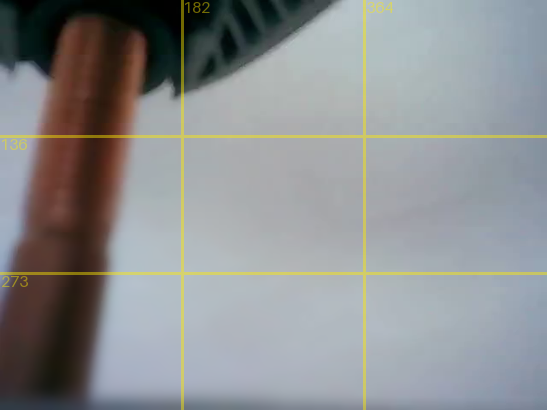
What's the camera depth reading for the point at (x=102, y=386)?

0.224 m

